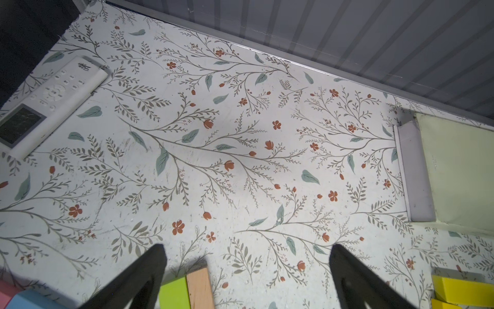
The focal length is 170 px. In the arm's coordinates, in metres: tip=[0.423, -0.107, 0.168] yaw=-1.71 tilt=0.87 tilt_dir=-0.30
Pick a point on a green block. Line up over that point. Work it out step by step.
Green block: pixel (174, 292)
Spot straight below the gripper: (227, 239)
Gap right in the picture: about -0.059 m
Gap up in the picture: about -0.050 m
Picture right, in the arm's axes = (cos(yaw), sin(yaw)) = (cos(-1.71), sin(-1.71)) = (-0.139, -0.990)
Picture up, in the arm's axes = (-sin(yaw), cos(yaw)) = (0.990, -0.139)
Move = gap right * picture right + gap up * picture up = -0.059 * (-0.139, -0.990) + (-0.050) * (0.990, -0.139) = (-0.041, 0.065) m
Target = tip + move = (0.423, -0.107) + (-0.041, 0.065) = (0.382, -0.042) m
Length of the move = sqrt((-0.041)^2 + 0.065^2) = 0.077 m
Lined up before the move (within 0.02 m)? 0.077 >= 0.02, so no
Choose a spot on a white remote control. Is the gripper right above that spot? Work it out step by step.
White remote control: pixel (54, 103)
Spot straight below the gripper: (227, 239)
Gap right in the picture: about -0.247 m
Gap up in the picture: about 0.164 m
Picture right, in the arm's axes = (cos(yaw), sin(yaw)) = (cos(-1.71), sin(-1.71)) = (-0.139, -0.990)
Picture up, in the arm's axes = (-sin(yaw), cos(yaw)) = (0.990, -0.139)
Move = gap right * picture right + gap up * picture up = -0.247 * (-0.139, -0.990) + 0.164 * (0.990, -0.139) = (0.197, 0.222) m
Target = tip + move = (0.423, -0.107) + (0.197, 0.222) = (0.620, 0.115) m
Length of the move = sqrt(0.197^2 + 0.222^2) = 0.297 m
Lined up (within 0.02 m)? 0.297 >= 0.02, so no
